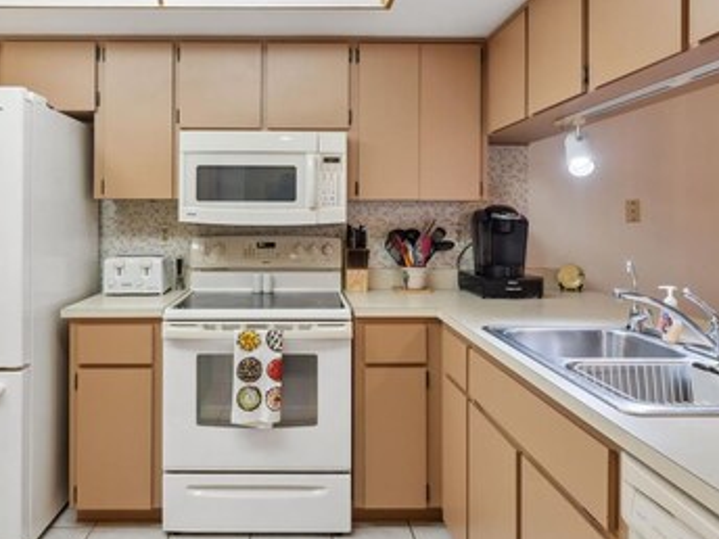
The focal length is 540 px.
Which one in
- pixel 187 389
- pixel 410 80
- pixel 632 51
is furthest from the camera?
pixel 410 80

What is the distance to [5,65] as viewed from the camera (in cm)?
238

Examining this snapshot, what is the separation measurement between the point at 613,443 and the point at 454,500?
1.23 m

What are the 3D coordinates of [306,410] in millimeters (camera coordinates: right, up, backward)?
(-240, -576, -2334)

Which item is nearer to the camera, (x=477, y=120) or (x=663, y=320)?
(x=663, y=320)

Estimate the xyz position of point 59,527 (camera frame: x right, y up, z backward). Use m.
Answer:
(-1.29, -1.09, -2.32)

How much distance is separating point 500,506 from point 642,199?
4.86 feet

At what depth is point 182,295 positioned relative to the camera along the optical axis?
2.63 meters

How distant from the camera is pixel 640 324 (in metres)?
1.89

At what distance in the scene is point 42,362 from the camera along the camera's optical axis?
2147mm

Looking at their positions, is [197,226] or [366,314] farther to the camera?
[197,226]

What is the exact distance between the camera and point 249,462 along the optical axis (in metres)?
2.28

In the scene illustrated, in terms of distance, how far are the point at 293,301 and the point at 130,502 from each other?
1.09 meters

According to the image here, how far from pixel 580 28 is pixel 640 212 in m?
0.99

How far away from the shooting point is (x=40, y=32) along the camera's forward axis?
91.8 inches

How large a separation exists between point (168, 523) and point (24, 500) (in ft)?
1.85

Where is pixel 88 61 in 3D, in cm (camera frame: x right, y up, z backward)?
(-133, 102, -243)

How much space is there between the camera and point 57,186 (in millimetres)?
2225

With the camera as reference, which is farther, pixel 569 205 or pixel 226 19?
pixel 569 205

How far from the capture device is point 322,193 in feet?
8.07

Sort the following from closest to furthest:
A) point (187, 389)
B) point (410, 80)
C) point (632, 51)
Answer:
point (632, 51) → point (187, 389) → point (410, 80)

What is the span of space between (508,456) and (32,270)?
1820mm

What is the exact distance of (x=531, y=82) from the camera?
2.18m
